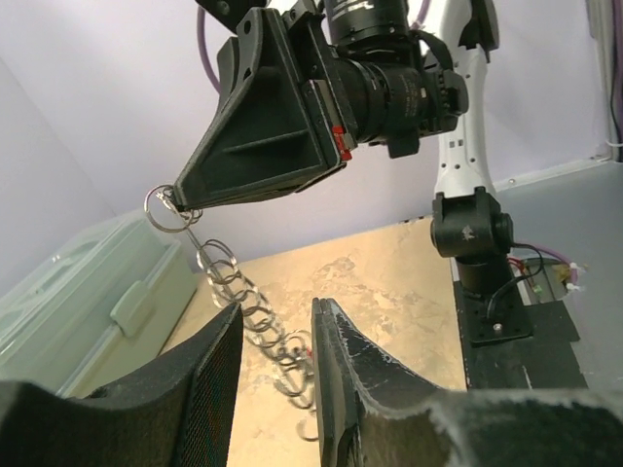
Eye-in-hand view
**Question:** Is the spot at (x=481, y=360) or is the spot at (x=501, y=77) the farther one from the camera? Reply in plain English.
**Answer:** Checking the spot at (x=481, y=360) against the spot at (x=501, y=77), the farther from the camera turns out to be the spot at (x=501, y=77).

**Question:** Is the spot at (x=374, y=377) or is the spot at (x=567, y=131) the farther one from the camera? Reply in plain English.
**Answer:** Checking the spot at (x=374, y=377) against the spot at (x=567, y=131), the farther from the camera turns out to be the spot at (x=567, y=131).

**Question:** Is the spot at (x=610, y=99) or is the spot at (x=509, y=288) the farther one from the camera? Reply in plain English.
**Answer:** Checking the spot at (x=610, y=99) against the spot at (x=509, y=288), the farther from the camera turns out to be the spot at (x=610, y=99).

**Question:** What distance is the spot at (x=622, y=164) from the camera at, in centimetres? Reply in plain English.
**Answer:** Relative to the camera, the spot at (x=622, y=164) sits at a depth of 68.2cm.

**Question:** I'd like to know the distance between the spot at (x=622, y=164) and the spot at (x=567, y=131). [centimetres] Reply in plain English.
**Answer:** A straight line from the spot at (x=622, y=164) to the spot at (x=567, y=131) would be 9.9cm long.

